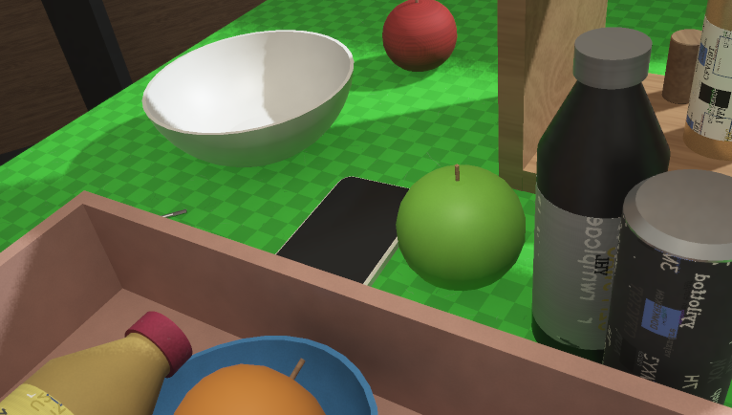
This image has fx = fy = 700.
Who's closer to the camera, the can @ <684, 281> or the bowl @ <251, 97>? the can
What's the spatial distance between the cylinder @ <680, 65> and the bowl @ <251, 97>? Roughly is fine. 35 centimetres
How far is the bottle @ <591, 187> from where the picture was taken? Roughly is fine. 30 centimetres
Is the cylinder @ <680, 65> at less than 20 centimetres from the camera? nope
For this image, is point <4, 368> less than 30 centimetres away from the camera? nope
